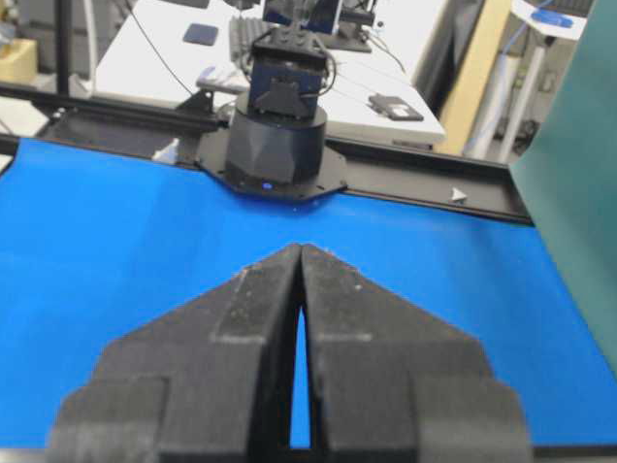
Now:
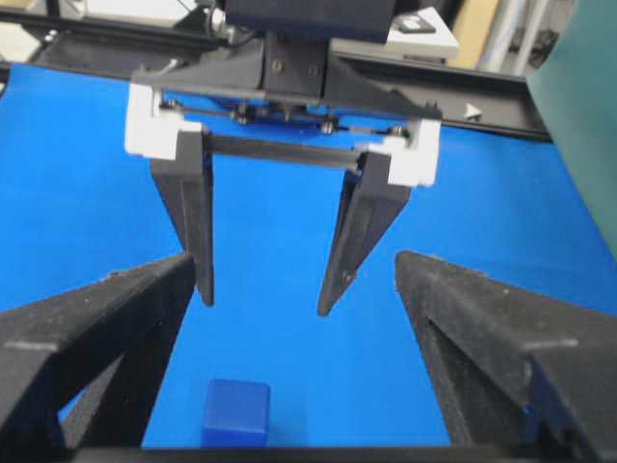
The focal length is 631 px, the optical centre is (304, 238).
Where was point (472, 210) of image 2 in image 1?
[458, 288]
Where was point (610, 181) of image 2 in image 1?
[589, 264]
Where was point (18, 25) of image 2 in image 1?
[28, 102]
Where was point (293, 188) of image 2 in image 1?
hidden
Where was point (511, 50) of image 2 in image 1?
[496, 138]
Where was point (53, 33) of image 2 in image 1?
[62, 110]
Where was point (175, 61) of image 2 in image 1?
[177, 140]
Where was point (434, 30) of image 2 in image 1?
[421, 118]
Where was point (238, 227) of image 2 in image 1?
hidden
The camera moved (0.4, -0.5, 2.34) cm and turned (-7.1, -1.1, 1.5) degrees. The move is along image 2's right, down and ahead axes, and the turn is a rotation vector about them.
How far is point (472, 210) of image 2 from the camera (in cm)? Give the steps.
In image 1: (458, 288)
Lens distortion: small
Without the rotation = (458, 288) rotated by (7.1, 1.1, -1.5) degrees = (471, 206)
Disparity in y = 206 − 210 = -4 px, too small to triangulate
Estimated depth ≈ 66.8 cm
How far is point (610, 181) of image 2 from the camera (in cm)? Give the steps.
In image 1: (589, 264)
Lens distortion: small
Without the rotation = (589, 264) rotated by (7.1, 1.1, -1.5) degrees = (604, 178)
Disparity in x = 604 − 610 = -6 px, too small to triangulate
Estimated depth ≈ 67.8 cm
